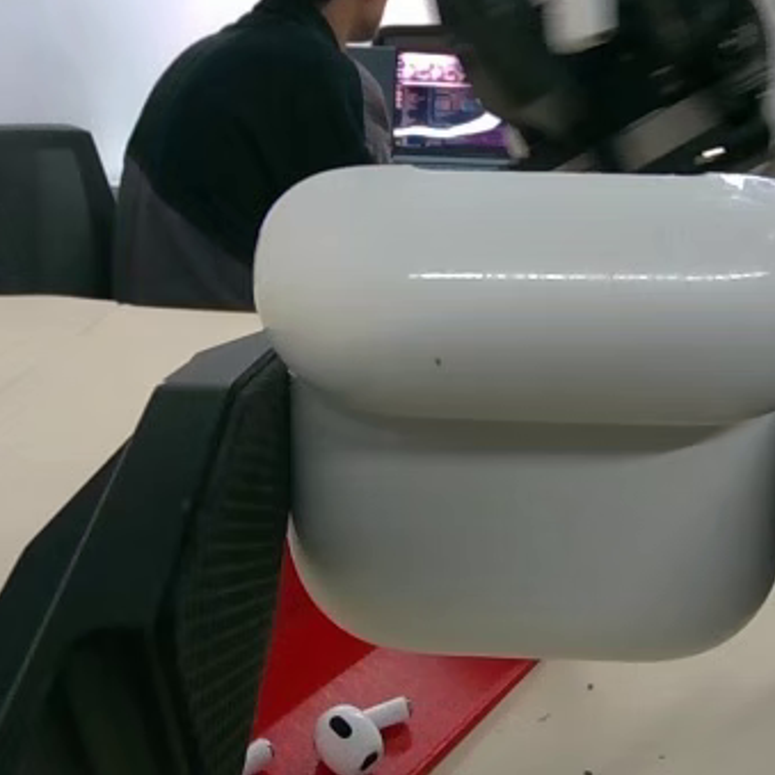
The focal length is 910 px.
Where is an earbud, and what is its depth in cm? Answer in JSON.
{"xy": [348, 734], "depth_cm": 24.5}
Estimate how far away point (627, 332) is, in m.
0.075
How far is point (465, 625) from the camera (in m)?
0.088
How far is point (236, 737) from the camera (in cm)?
7.2
